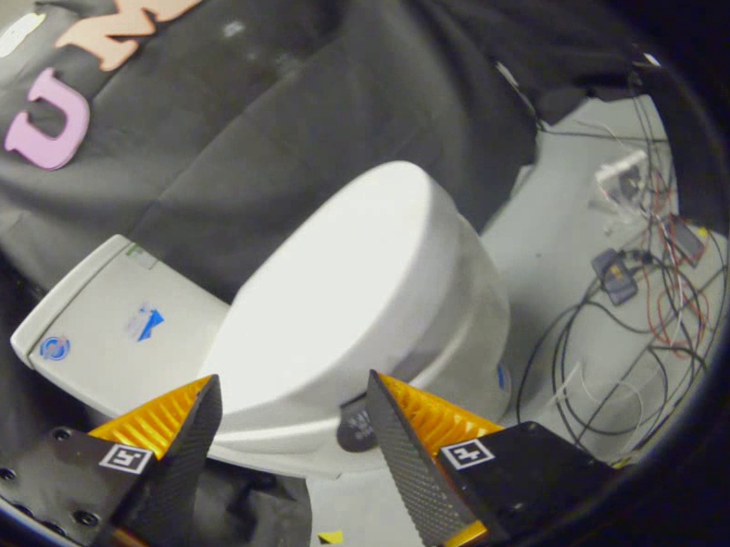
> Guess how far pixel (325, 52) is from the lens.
Around 0.539 m
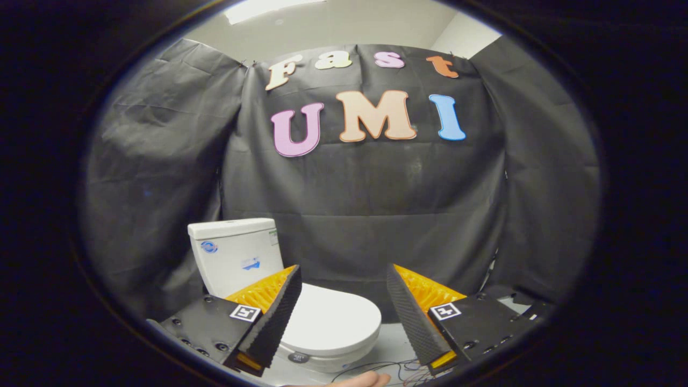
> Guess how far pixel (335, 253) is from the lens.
Around 0.782 m
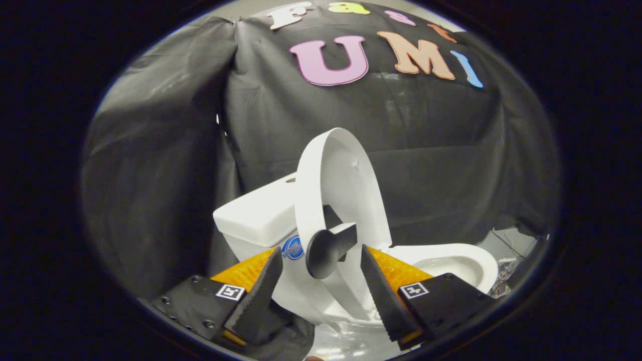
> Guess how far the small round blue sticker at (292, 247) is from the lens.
Around 0.186 m
